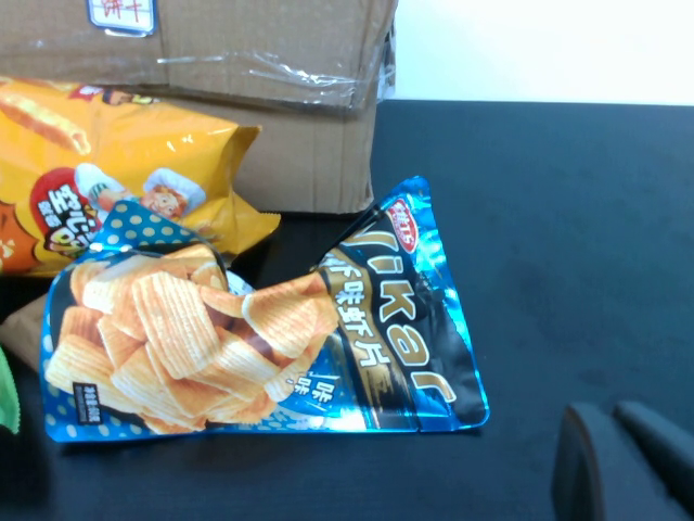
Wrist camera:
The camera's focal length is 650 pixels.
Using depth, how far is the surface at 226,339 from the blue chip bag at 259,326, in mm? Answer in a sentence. It's about 16 mm.
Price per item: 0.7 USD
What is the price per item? 0.7 USD
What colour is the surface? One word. Black
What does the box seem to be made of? Brown cardboard
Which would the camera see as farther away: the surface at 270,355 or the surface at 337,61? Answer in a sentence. That would be the surface at 337,61.
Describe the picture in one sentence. Colourful snack bags lie on a dark surface near a box, with part of a dark gripper visible at the lower right.
